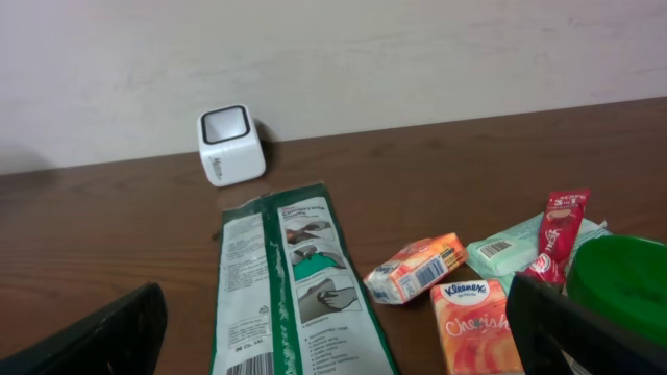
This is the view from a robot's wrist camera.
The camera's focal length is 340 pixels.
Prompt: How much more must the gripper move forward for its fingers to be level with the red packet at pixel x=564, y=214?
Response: Approx. 189 millimetres

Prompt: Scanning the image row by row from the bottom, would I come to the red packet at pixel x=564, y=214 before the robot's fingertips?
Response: No

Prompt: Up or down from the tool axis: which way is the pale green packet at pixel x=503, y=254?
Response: Down

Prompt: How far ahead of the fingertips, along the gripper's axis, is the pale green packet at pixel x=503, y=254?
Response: Approx. 167 millimetres

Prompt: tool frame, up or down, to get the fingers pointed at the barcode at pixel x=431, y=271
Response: Down

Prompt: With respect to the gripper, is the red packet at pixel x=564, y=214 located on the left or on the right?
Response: Right

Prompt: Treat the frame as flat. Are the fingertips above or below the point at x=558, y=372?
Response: Above

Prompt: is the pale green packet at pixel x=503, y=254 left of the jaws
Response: No

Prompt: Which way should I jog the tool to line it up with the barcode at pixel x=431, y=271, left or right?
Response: Right

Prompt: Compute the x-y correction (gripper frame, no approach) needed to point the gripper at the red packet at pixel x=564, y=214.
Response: Right by 205 millimetres / down by 74 millimetres

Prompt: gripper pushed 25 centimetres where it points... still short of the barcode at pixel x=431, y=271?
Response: No

